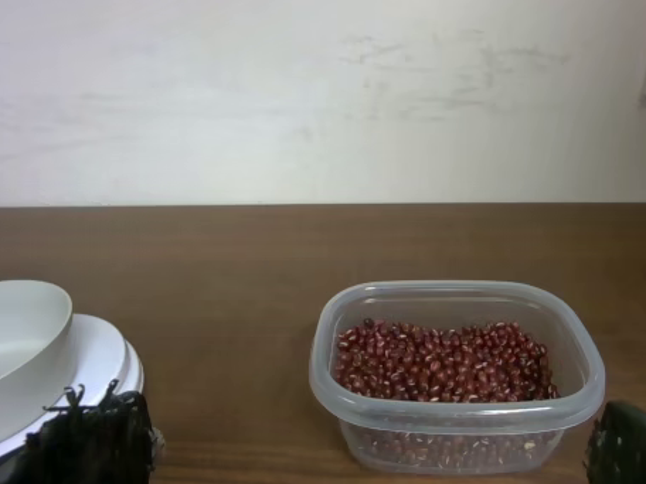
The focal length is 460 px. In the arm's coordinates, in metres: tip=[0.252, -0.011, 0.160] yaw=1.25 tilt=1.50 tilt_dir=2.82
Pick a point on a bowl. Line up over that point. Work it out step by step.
Bowl: at (0, 321)
Going straight down, the gripper lands: below the image
Offset right in the image ≈ -0.259 m
Offset up in the image ≈ 0.179 m
Image right, in the arm's axes = (cos(yaw), sin(yaw)) = (cos(1.25), sin(1.25)) = (0.315, 0.949)
Image up, in the arm's axes = (-sin(yaw), cos(yaw)) = (-0.949, 0.315)
Move = offset right × image right + offset up × image up = -0.259 × (0.315, 0.949) + 0.179 × (-0.949, 0.315) = (-0.251, -0.189) m
New position = tip + move = (0.252, -0.011) + (-0.251, -0.189) = (0.001, -0.200) m
Length of the move = √((-0.251)² + (-0.189)²) = 0.314 m
Already lined up (within 0.02 m)? 0.314 ≥ 0.02, so no
